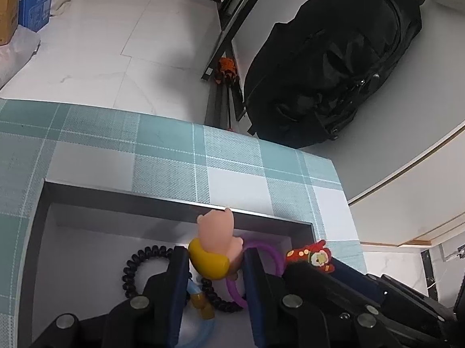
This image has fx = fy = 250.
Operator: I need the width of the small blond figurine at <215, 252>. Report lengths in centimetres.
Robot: 2.5
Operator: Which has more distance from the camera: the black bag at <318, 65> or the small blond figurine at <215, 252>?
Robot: black bag
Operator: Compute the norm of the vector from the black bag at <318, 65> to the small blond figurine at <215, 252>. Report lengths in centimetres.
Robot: 39.5
